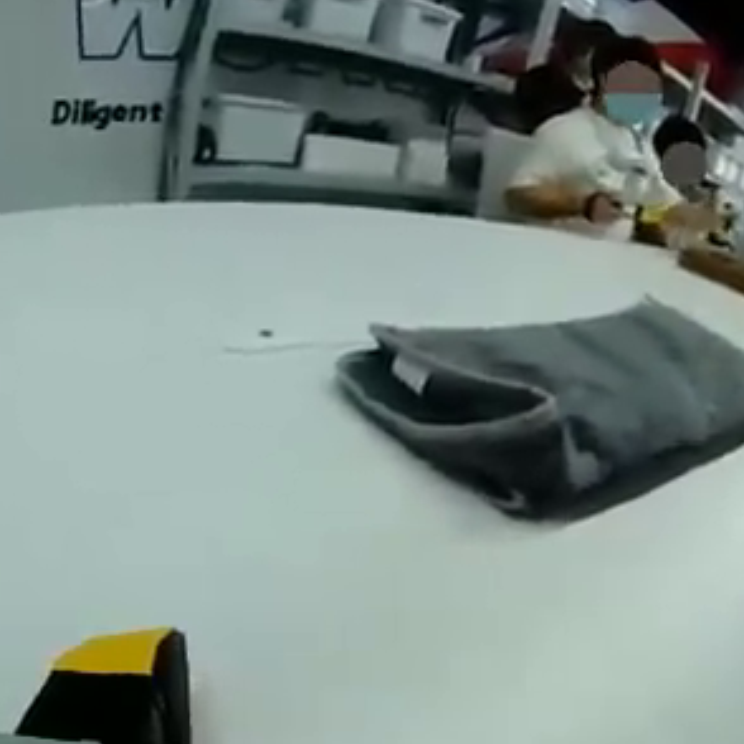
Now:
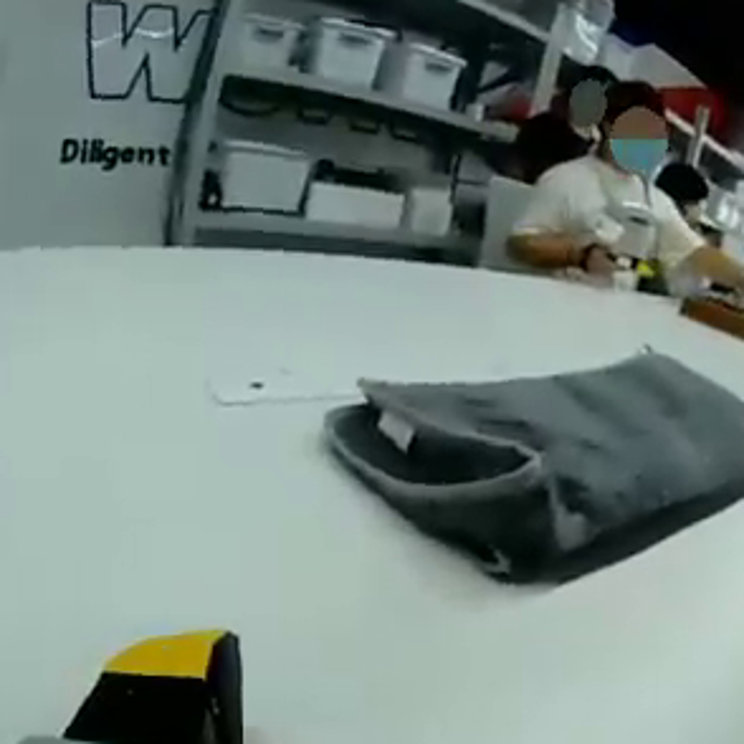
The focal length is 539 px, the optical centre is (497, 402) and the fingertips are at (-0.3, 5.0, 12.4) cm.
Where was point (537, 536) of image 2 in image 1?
[551, 474]
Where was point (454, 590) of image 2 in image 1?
[468, 528]
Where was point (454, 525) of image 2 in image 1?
[470, 463]
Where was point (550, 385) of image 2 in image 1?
[557, 331]
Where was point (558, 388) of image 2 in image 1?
[564, 334]
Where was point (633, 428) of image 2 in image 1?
[638, 373]
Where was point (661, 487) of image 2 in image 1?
[666, 430]
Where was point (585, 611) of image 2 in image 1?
[598, 548]
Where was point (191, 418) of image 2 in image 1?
[201, 368]
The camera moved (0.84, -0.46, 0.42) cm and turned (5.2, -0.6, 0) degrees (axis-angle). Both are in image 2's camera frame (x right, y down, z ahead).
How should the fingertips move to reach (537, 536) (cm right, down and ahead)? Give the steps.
Same point in image 1: (551, 474)
Lens distortion: small
Without the rotation = (551, 474) rotated by (-5.2, 0.6, 0) degrees = (558, 525)
Parallax in x = 558 - 537 = 21 px
Pixels from centre = 558 - 497 = 61 px
Depth = (focal length * move right - pixels from centre * move ahead) / parallax = (539 * 0.84 - 61 * 0.42) / 21 = (452.76 - 25.62) / 21 = 427.14 / 21 = 20.3 cm
Right of the camera = (x - centre x) * depth / focal length = (537 - 497) * 20.3 / 539 = 1.5 cm
Down from the camera = (y - centre y) * depth / focal length = (536 - 402) * 20.3 / 539 = 5.0 cm
Offset = (right, down, depth) - fingertips = (1.5, 5.0, 20.3) - (-0.3, 5.0, 12.4) = (1.8, 0.0, 7.9) cm
Is that point where the fingertips would close? no
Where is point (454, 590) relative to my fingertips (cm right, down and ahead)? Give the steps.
Same point in image 1: (468, 528)
Lens distortion: too large to triangulate
Estimated depth: about 20.1 cm
Right of the camera: about -1.7 cm
Down from the camera: about 7.4 cm
Offset = (right, down, depth) - fingertips = (-1.7, 7.4, 20.1) - (-0.3, 5.0, 12.4) = (-1.4, 2.4, 7.7) cm
Is that point where the fingertips would close? no
